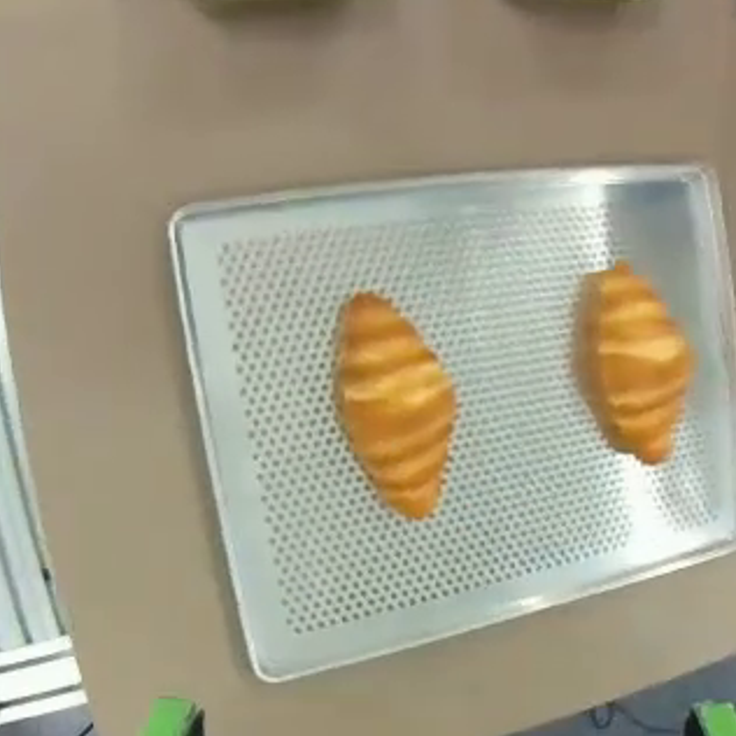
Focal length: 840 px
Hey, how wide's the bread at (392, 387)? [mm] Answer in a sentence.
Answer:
The bread at (392, 387) is approximately 72 mm in width.
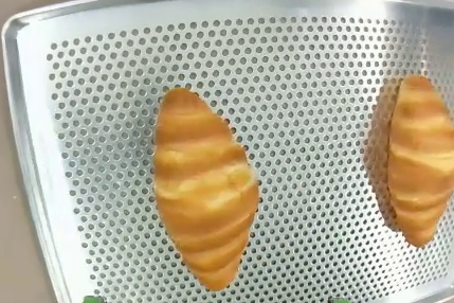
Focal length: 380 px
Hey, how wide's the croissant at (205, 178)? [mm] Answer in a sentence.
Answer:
The croissant at (205, 178) is approximately 67 mm in width.
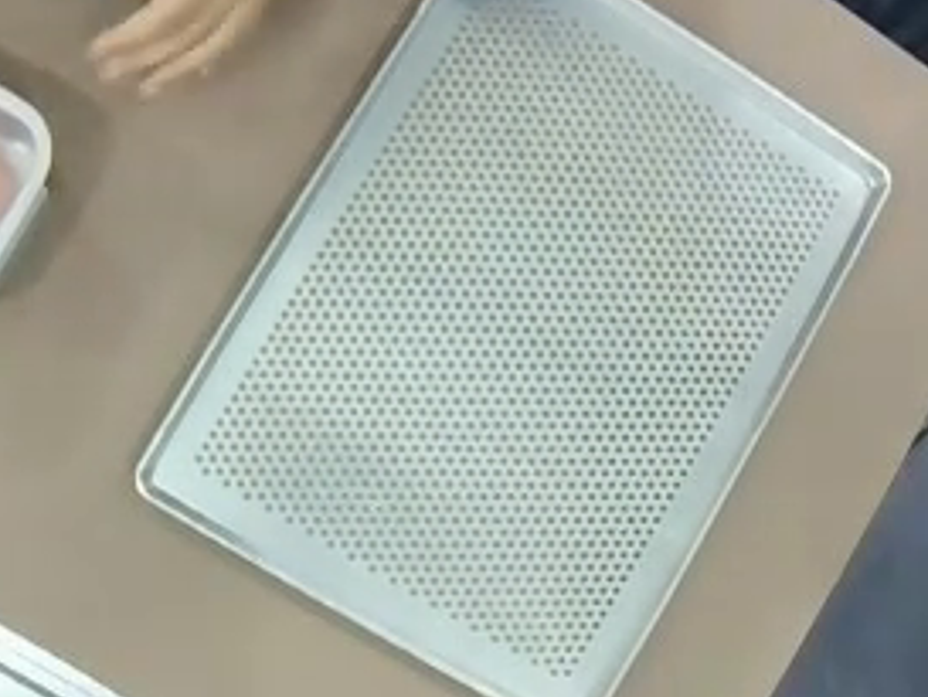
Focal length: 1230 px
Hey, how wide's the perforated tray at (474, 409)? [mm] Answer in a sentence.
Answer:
The perforated tray at (474, 409) is approximately 305 mm in width.
